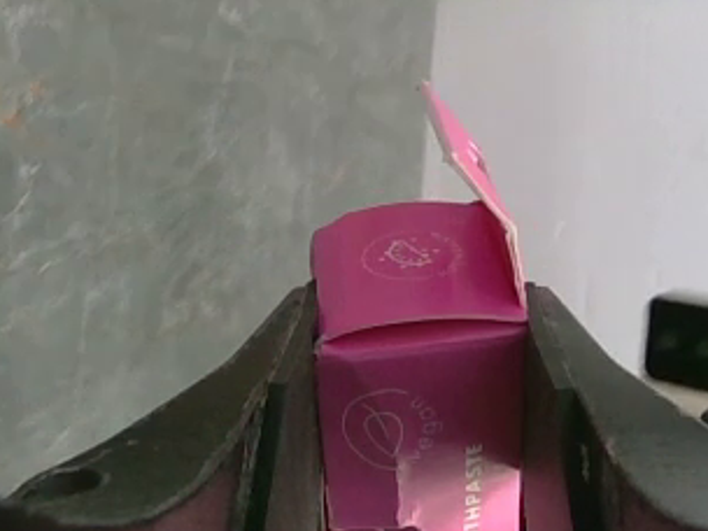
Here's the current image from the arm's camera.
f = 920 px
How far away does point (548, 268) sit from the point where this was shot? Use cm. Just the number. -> 90.1
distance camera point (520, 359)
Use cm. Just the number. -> 12.4
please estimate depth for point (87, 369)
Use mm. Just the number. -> 365
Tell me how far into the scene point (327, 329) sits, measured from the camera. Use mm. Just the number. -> 126
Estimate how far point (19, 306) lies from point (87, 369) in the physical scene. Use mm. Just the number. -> 50
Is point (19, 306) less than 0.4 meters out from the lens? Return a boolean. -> True
